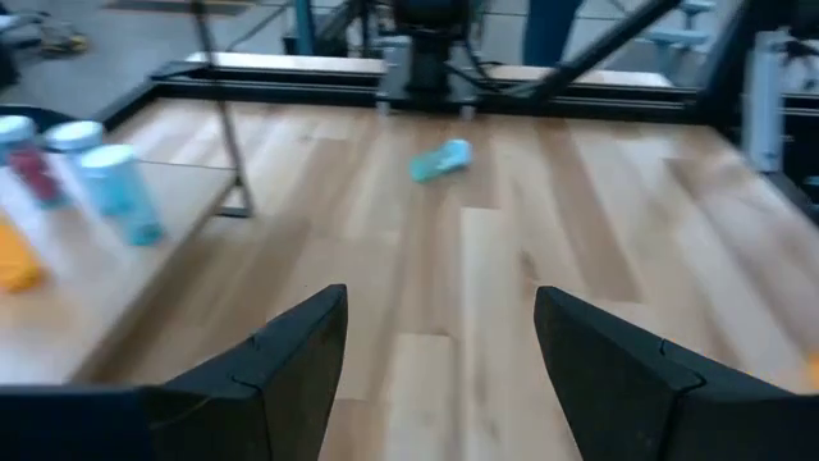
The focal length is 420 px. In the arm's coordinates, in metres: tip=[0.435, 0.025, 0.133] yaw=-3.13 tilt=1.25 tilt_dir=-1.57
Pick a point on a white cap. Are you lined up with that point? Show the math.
White cap: pixel (74, 135)
Spot straight below the gripper: below the image
Gap right in the image ≈ -0.225 m
Gap up in the image ≈ 0.171 m
Image right, in the arm's axes = (cos(yaw), sin(yaw)) = (cos(-3.13), sin(-3.13)) = (-1.000, -0.012)
Image up, in the arm's axes = (-sin(yaw), cos(yaw)) = (0.012, -1.000)
Move = gap right × image right + gap up × image up = -0.225 × (-1.000, -0.012) + 0.171 × (0.012, -1.000) = (0.227, -0.168) m
Goal = tip + move = (0.435, 0.025) + (0.227, -0.168) = (0.662, -0.143) m
Length of the move = √(0.227² + (-0.168)²) = 0.282 m
Lined up (within 0.02 m)? 0.282 ≥ 0.02, so no
